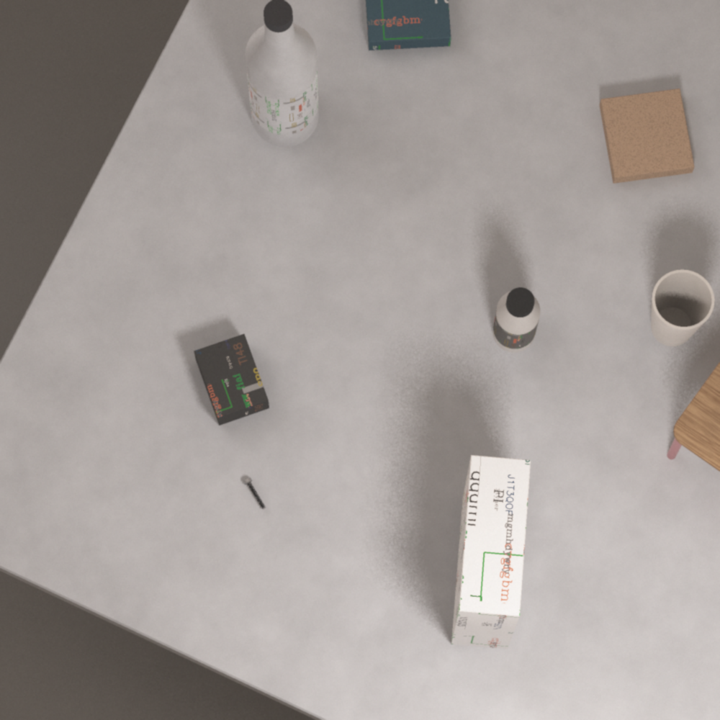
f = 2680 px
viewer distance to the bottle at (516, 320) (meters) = 2.86
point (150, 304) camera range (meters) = 2.97
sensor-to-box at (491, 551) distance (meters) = 2.68
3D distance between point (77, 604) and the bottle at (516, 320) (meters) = 0.56
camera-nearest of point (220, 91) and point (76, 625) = point (220, 91)
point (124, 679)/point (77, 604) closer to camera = point (77, 604)
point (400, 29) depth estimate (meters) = 3.02
